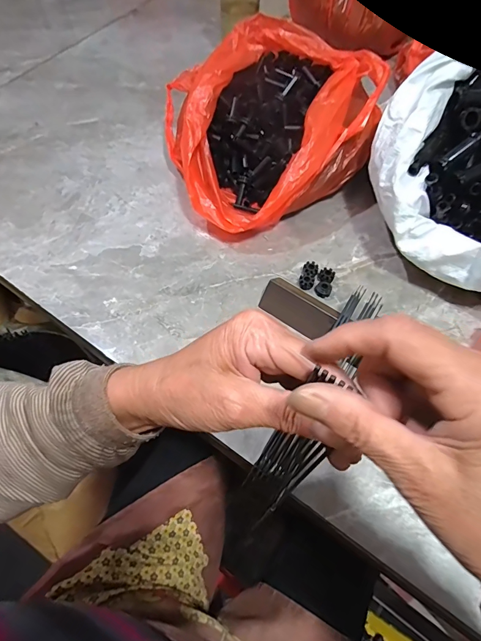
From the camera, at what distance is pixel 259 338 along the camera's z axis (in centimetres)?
20.3

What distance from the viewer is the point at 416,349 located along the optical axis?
0.15m

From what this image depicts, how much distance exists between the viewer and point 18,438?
0.26m

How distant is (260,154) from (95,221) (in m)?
0.25

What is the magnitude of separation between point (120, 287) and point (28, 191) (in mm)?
243

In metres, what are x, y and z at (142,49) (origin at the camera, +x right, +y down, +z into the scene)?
(-0.194, -0.536, 0.755)

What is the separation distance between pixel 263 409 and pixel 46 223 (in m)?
0.47

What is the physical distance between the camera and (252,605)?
47.8 cm

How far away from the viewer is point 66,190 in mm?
565

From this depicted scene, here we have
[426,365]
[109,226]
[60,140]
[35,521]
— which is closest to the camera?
[426,365]

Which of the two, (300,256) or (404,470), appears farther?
(300,256)

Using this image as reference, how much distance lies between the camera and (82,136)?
0.62 metres

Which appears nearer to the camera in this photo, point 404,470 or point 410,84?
point 404,470

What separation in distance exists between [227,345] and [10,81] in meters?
0.80

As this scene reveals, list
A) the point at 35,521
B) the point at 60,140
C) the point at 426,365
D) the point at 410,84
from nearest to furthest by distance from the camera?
the point at 426,365 < the point at 410,84 < the point at 60,140 < the point at 35,521

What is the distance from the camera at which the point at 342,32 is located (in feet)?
2.29

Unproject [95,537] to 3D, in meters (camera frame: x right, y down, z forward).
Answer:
(-0.187, 0.281, 0.492)

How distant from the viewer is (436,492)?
151mm

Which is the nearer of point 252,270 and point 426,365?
point 426,365

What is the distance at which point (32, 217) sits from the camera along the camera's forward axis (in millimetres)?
538

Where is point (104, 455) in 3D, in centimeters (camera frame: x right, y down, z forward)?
(-9.4, 9.3, 26.4)

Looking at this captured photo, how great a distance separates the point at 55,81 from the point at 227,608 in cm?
89.6

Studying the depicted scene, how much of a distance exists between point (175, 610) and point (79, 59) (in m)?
0.92
